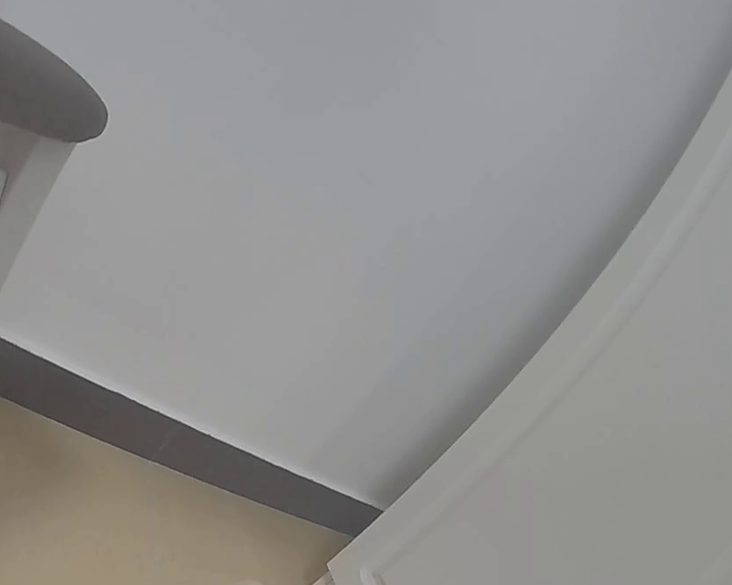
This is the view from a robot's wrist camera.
Input: From the camera's point of view, is the point at (191, 43) or the point at (487, 52) farther away? Answer in a sentence.
Output: As for the point at (487, 52) and the point at (191, 43), the farther away is the point at (487, 52).
Input: Let me check the distance from the point at (408, 237) to the point at (484, 250). Answer in a sentence.
Output: A string stretched from the point at (408, 237) to the point at (484, 250) would measure 15.0 cm.
Input: Is the point at (408, 237) or is the point at (162, 271) the farther one from the camera? Answer in a sentence.
Output: From the camera's viewpoint, the farther of the point at (408, 237) and the point at (162, 271) is the point at (408, 237).
Input: What is the Euclidean distance between the point at (487, 52) and the point at (607, 506)? Answer in a sentence.
Output: The point at (607, 506) lies at a distance from the point at (487, 52) of about 61.0 cm.
Input: the point at (484, 250) vs the point at (607, 506), which is further away
Answer in a sentence.
Output: From the camera's viewpoint, the farther of the point at (484, 250) and the point at (607, 506) is the point at (484, 250).
Input: I want to know how far the point at (312, 545) is from the point at (191, 43). Reply in plain English.
Output: Straight-line distance, the point at (312, 545) to the point at (191, 43): 84.6 cm.
Input: Guess how far the point at (312, 545) is from the lens. Answer in a sentence.
Output: From the viewpoint of this photo, the point at (312, 545) is 78.4 cm away.
